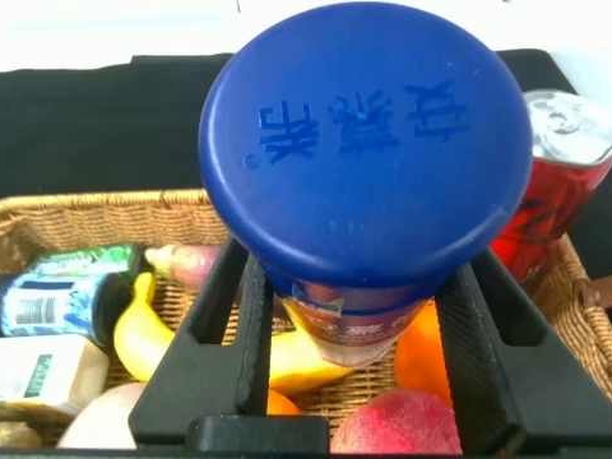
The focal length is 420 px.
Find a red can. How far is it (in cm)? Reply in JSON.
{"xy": [579, 135], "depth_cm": 19.2}
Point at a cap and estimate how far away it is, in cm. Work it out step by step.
Location: (366, 138)
Endpoints: (199, 144), (529, 144)
Apparent size = 529 − 199 = 330 px
Physical size ≈ 5.3 cm
Depth = focal length × physical size ÷ apparent size = 420 × 5.3 ÷ 330 = 6.7 cm
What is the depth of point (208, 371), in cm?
7.6
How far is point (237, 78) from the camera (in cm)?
7.1
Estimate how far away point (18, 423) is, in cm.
23.2
